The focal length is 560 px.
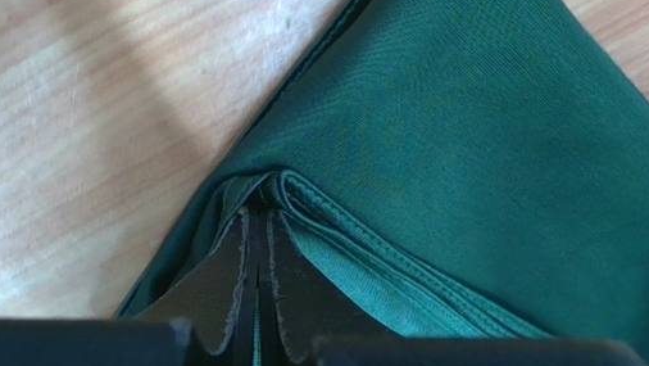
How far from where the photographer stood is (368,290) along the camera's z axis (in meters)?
0.178

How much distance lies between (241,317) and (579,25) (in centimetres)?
13.2

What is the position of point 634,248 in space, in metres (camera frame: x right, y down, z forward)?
(0.105, 0.022, 0.202)

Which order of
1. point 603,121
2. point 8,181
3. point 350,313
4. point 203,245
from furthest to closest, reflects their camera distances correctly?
point 603,121
point 203,245
point 8,181
point 350,313

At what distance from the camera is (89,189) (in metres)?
0.137

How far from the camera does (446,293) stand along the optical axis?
0.188 metres

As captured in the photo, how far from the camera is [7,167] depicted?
0.128m

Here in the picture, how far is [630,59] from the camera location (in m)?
0.178

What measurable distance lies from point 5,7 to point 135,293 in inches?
3.23

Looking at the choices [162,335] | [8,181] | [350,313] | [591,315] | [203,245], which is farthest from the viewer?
[591,315]

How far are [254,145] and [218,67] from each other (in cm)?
2.2

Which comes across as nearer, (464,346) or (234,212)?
(464,346)

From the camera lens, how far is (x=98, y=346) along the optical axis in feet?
0.104

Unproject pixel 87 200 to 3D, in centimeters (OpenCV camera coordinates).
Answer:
(-6.2, 0.5, 13.8)

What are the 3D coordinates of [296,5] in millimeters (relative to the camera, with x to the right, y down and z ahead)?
(-7, -44, 136)

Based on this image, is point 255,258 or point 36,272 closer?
point 255,258

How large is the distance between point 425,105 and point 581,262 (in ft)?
0.291

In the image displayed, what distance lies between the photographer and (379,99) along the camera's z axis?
15.0cm

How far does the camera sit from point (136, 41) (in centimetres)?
12.7

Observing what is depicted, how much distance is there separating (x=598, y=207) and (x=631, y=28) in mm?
57

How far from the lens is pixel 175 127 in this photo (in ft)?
0.454

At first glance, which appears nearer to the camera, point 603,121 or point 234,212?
point 234,212

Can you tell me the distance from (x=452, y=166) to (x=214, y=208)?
71 millimetres
